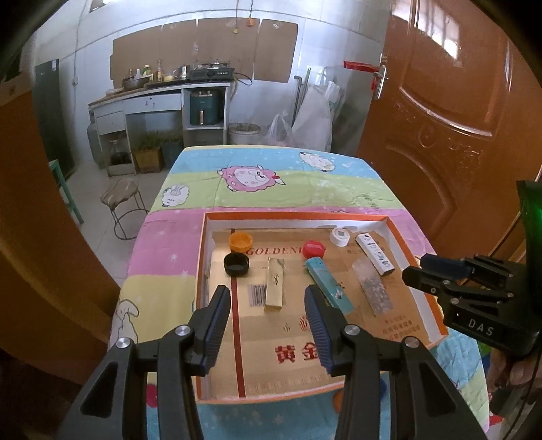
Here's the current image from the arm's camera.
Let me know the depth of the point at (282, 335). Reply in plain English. Approximately 7.9 inches.
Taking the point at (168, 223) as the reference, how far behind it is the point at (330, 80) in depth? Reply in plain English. About 49.2 inches further away.
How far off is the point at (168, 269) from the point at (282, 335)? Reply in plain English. Best guess: 6.2 inches.
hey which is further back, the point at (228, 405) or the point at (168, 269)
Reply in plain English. That's the point at (168, 269).
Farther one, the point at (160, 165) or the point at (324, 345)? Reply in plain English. The point at (160, 165), by depth.
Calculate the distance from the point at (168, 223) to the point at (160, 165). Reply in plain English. 62.5 inches
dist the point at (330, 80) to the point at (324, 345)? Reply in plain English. They're about 87.6 inches apart.
